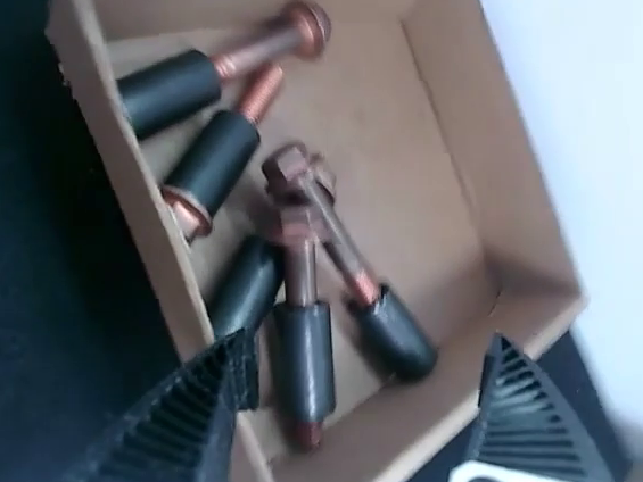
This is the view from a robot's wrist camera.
the surface at (288, 154) depth: 14.5 centimetres
3D distance between the surface at (288, 154) and the surface at (190, 38): 4.6 centimetres
distance from camera to the surface at (48, 49): 13.6 centimetres
the surface at (362, 354) depth from viewpoint: 17.2 centimetres
